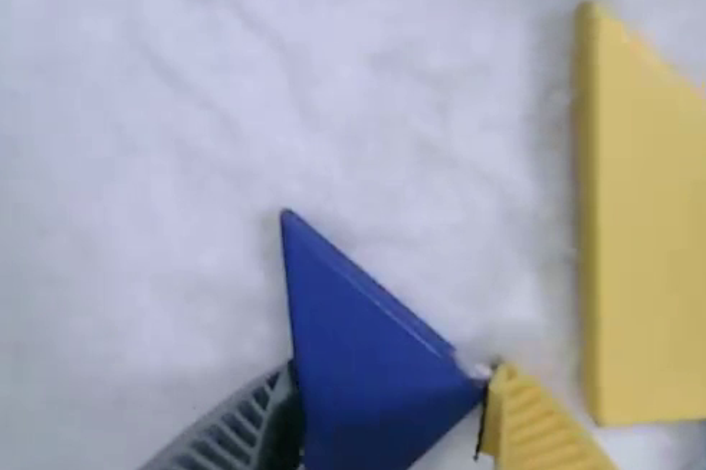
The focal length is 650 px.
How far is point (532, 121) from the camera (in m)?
0.104
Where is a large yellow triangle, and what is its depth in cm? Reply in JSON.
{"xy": [673, 245], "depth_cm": 10.0}
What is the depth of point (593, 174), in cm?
9.9
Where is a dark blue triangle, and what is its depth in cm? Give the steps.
Pixel: (364, 393)
Edges: (294, 381), (456, 361)
Size in the image = √((456 − 294)² + (381 − 361)²) = 163 px
Actual size ≈ 2.9 cm
Distance from the camera = focal length × actual size ÷ size in the image = 650 × 2.9 ÷ 163 = 11.6 cm
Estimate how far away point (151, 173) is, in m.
0.111
